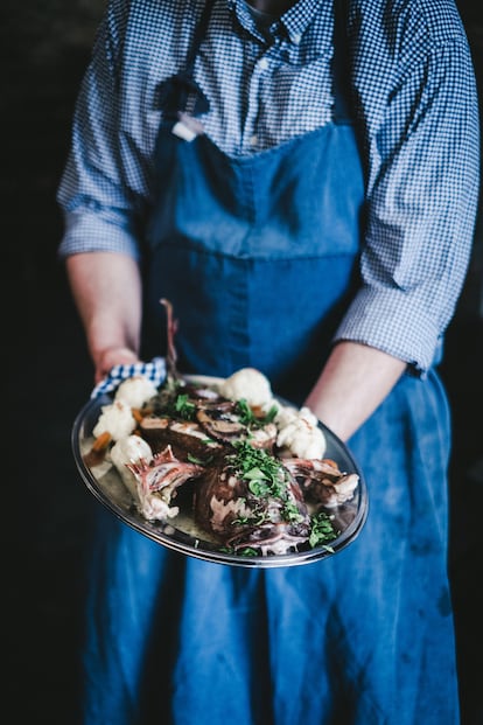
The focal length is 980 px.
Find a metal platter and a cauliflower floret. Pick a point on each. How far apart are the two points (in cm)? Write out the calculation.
Metal platter: pixel (186, 524), depth ≈ 107.1 cm
Cauliflower floret: pixel (128, 457), depth ≈ 109.9 cm
Difference across the image ≈ 9.7 cm
Depth difference = 109.9 - 107.1 = 2.8 cm
Distance = sqrt(difference across the image^2 + depth difference^2) = sqrt(9.7^2 + 2.8^2) = 10.1 cm
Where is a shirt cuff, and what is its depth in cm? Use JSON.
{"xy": [393, 327], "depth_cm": 126.8}
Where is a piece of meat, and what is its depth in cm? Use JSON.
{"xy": [252, 503], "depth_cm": 104.0}
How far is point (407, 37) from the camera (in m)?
1.206
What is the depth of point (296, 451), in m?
1.130
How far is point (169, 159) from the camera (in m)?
1.384
